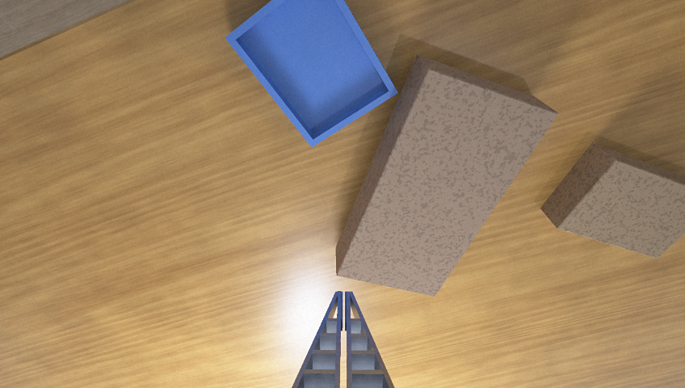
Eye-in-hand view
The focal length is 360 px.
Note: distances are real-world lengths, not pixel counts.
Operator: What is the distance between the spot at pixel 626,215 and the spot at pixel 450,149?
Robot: approx. 0.176 metres
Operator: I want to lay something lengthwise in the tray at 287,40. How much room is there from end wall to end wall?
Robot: approx. 0.086 metres
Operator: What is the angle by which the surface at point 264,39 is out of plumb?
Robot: approx. 90 degrees
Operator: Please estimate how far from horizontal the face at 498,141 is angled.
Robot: approx. 0 degrees
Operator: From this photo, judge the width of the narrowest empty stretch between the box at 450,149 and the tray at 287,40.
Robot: approx. 0.006 metres
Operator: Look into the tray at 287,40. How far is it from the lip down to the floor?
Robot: approx. 0.010 metres
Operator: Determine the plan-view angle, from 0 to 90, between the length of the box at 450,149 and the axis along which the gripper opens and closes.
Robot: approx. 72 degrees
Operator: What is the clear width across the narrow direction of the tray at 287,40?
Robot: approx. 0.067 metres
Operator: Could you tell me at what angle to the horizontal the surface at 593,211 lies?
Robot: approx. 0 degrees
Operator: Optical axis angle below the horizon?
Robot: approx. 57 degrees
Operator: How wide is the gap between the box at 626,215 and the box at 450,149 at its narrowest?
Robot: approx. 0.069 metres
